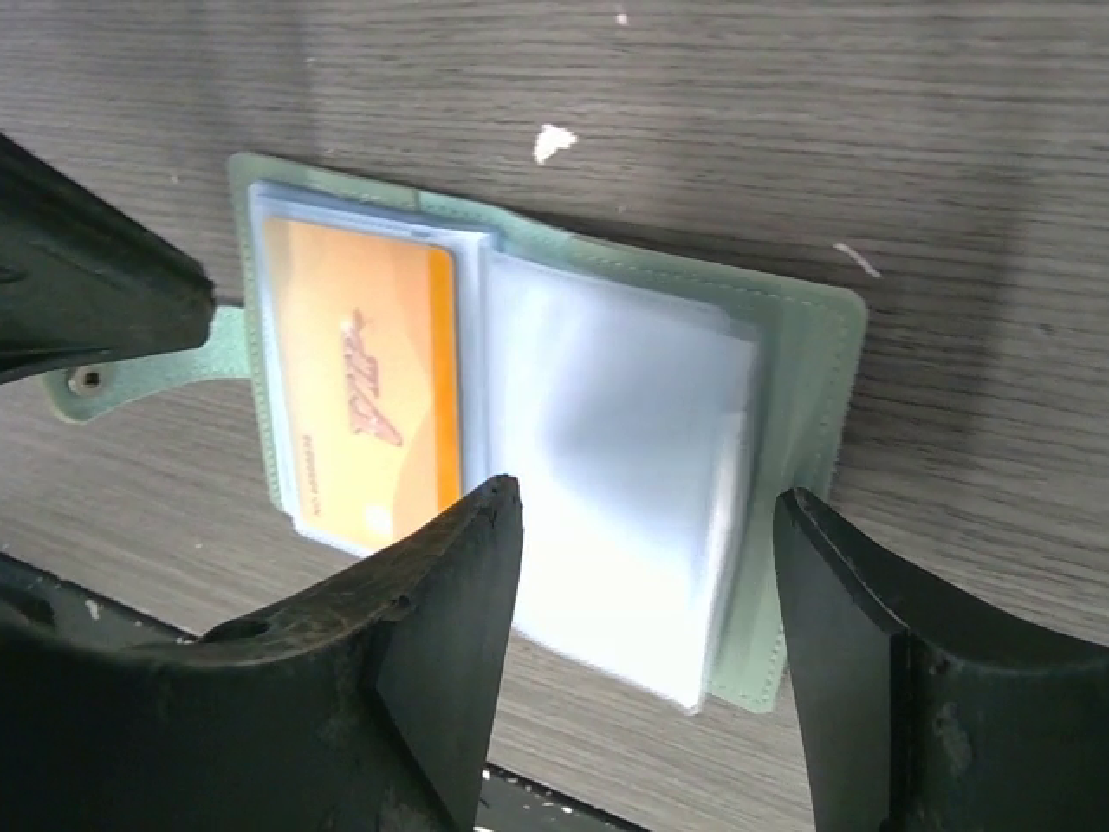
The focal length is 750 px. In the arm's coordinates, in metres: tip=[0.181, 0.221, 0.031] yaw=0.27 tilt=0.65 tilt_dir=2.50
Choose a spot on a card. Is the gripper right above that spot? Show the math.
Card: pixel (363, 307)
Where the gripper would land: (671, 478)
Gap right in the picture ≈ -0.077 m
Gap up in the picture ≈ 0.031 m
Picture right, in the arm's axes = (cos(yaw), sin(yaw)) = (cos(0.27), sin(0.27)) = (0.964, 0.267)
Picture up, in the arm's axes = (-sin(yaw), cos(yaw)) = (-0.267, 0.964)
Move = gap right × picture right + gap up × picture up = -0.077 × (0.964, 0.267) + 0.031 × (-0.267, 0.964) = (-0.083, 0.009) m
New position = tip + move = (0.181, 0.221) + (-0.083, 0.009) = (0.098, 0.230) m
Distance to move = √((-0.083)² + 0.009²) = 0.083 m
Lined up (within 0.02 m)? 0.083 ≥ 0.02, so no
